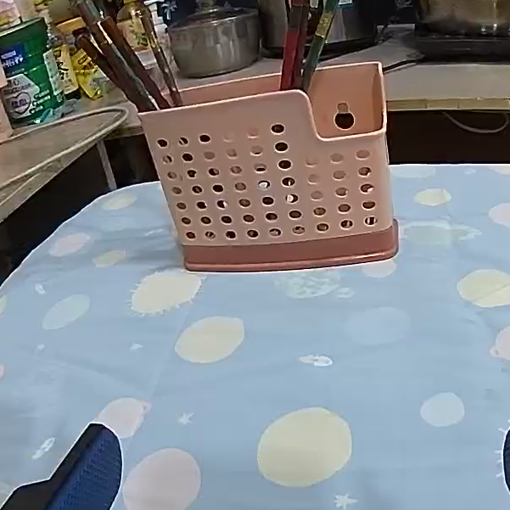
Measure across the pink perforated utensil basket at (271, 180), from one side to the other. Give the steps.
True size ≈ 16.0 cm
Opposite edges: (259, 77), (282, 269)
Size in pixels = √((282 - 259)² + (269 - 77)²) = 193 px
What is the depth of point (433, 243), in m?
0.425
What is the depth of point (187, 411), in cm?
31.5
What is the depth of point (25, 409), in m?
0.332
